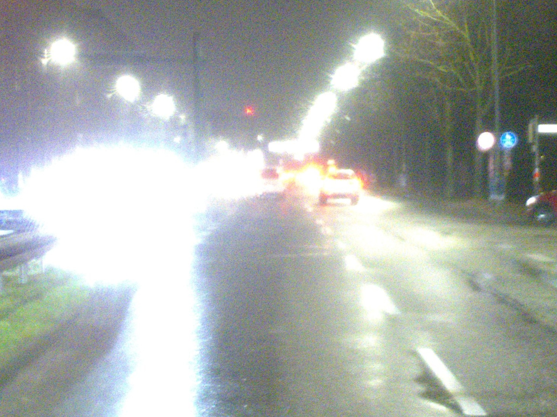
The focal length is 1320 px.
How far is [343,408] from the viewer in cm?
875

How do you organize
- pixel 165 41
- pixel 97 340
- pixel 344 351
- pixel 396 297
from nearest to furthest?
pixel 344 351, pixel 97 340, pixel 396 297, pixel 165 41

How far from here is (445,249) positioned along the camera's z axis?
81.8 feet

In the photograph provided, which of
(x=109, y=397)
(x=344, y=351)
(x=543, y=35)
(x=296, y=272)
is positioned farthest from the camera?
(x=543, y=35)

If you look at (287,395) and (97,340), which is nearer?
(287,395)

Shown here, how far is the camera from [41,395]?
9.17m

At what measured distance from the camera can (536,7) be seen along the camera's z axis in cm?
5829

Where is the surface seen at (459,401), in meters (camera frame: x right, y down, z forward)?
(1.26, 1.33, 9.15)

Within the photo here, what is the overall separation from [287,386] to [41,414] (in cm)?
190

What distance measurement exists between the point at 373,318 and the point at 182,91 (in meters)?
28.8

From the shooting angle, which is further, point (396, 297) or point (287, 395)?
point (396, 297)

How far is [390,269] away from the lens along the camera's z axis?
2075 cm

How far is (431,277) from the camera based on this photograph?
62.1 ft

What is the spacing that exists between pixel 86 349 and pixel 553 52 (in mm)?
44292

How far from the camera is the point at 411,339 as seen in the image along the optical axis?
40.7 ft

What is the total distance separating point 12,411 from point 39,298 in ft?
16.0

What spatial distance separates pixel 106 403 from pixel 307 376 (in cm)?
189

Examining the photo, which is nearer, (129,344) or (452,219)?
(129,344)

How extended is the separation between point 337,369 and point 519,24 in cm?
4919

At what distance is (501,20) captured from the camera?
185ft

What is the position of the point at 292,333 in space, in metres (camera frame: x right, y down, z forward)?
(0.14, 1.21, 12.82)

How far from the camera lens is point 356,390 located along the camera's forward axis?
963 centimetres

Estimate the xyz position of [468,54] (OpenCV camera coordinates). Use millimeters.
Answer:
(8830, -7142, 61120)
